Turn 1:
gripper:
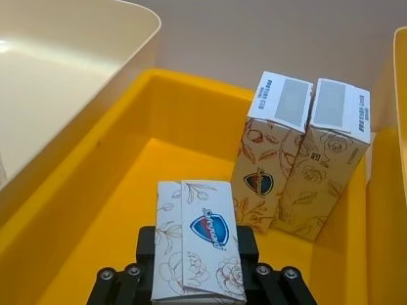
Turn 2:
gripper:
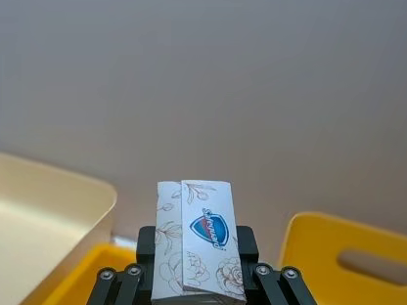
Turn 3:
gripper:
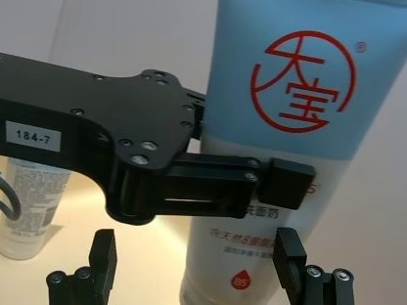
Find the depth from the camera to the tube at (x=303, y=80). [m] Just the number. 0.141
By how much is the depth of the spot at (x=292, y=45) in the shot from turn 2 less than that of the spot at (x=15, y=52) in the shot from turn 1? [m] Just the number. 0.062
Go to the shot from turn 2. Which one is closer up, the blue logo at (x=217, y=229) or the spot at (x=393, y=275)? blue logo at (x=217, y=229)
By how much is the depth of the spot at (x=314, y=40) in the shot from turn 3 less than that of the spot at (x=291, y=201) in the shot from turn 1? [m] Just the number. 0.137
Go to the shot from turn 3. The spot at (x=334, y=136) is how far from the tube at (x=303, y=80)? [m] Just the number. 0.027
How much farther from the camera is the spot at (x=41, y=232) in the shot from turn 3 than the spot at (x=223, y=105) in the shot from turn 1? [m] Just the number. 0.067
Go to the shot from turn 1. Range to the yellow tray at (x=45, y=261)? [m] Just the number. 0.220
